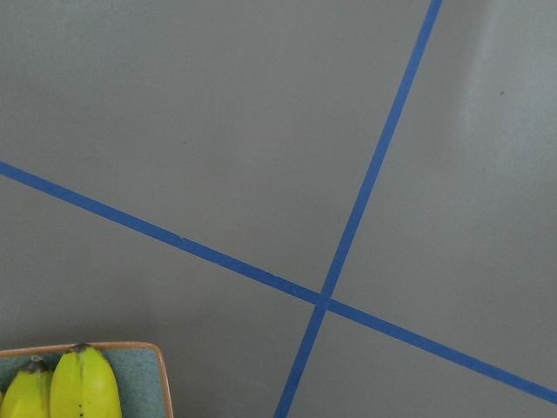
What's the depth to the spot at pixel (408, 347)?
About 13.7 in

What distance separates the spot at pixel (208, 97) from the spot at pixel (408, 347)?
About 11.1 in

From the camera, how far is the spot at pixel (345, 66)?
About 15.0 in

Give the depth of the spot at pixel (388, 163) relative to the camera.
About 14.6 in

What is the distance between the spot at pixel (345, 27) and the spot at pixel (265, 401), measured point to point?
About 13.6 in

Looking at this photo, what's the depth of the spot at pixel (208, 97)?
About 14.4 in

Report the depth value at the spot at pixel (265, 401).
About 13.1 in

